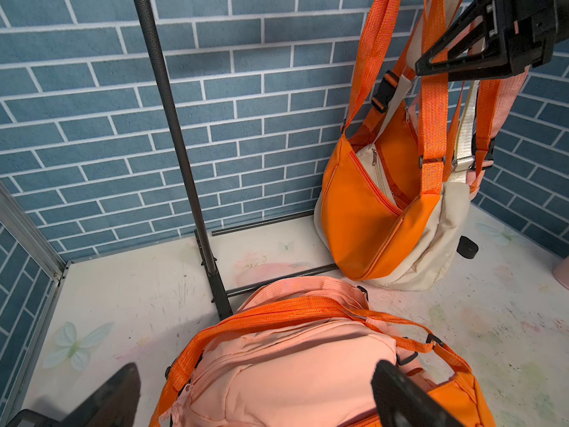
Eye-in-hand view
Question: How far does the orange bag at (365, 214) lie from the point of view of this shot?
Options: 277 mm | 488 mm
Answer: 488 mm

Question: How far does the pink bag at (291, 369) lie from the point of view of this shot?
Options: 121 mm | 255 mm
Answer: 255 mm

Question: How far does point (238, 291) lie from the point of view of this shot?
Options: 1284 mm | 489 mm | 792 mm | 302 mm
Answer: 489 mm

